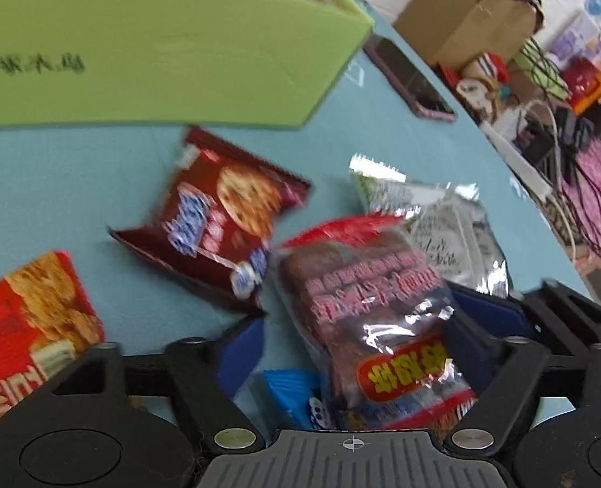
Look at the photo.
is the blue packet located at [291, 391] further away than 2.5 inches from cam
Yes
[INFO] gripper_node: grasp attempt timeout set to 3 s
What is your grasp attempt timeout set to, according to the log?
The grasp attempt timeout is set to 3 s.
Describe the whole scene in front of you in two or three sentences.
Several small, shiny snack packets lie on a blue-grey table, with my black gripper reaching in from the bottom around a brown and red one. A green box stands at the top left and a phone lies near the table's far edge. Beyond the table there is a clutter of cables, a brown box and colourful items.
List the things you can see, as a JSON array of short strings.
["table", "green box", "phone", "brown and red snack packet", "dark red-brown packet", "red and yellow packet", "silver packet", "blue packet", "black gripper", "brown cardboard box", "cables"]
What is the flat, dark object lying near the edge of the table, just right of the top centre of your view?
It's a phone.
